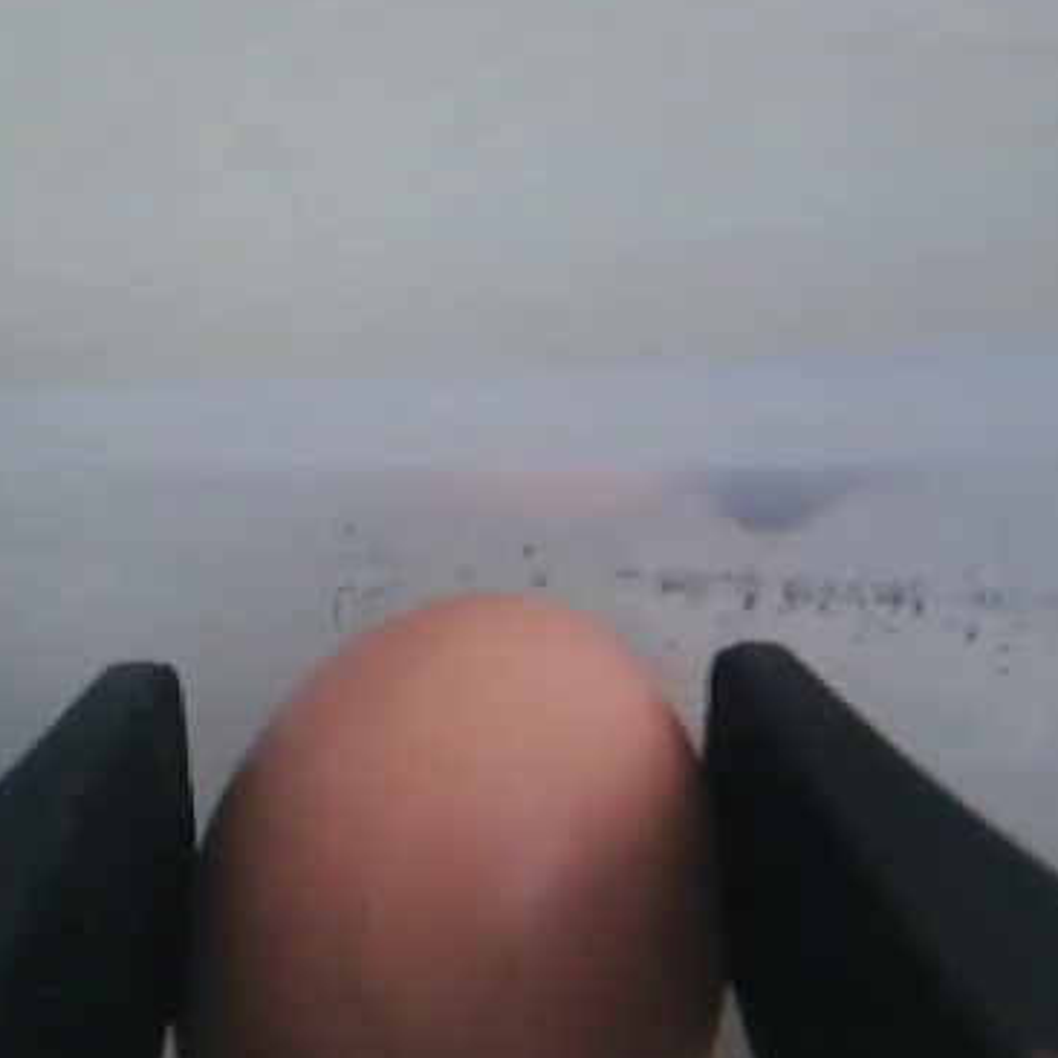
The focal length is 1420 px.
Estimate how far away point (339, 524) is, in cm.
16.1
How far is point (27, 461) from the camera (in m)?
0.184
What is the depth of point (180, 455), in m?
0.173
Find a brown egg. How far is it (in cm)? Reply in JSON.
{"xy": [452, 914], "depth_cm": 9.2}
